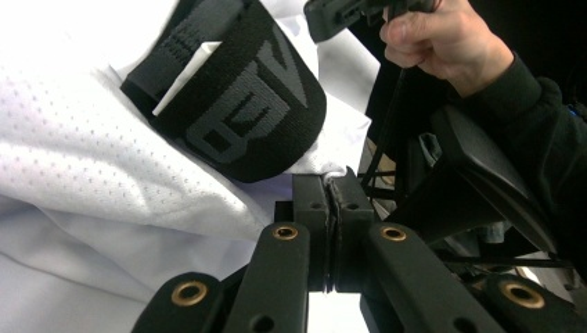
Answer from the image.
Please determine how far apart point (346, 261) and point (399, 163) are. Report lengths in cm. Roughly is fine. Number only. 105
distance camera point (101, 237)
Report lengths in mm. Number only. 104
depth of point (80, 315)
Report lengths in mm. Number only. 92
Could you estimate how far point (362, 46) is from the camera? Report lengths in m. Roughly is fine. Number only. 0.38
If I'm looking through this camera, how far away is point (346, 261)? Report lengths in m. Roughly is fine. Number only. 0.08
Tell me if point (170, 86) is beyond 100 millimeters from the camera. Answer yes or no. No
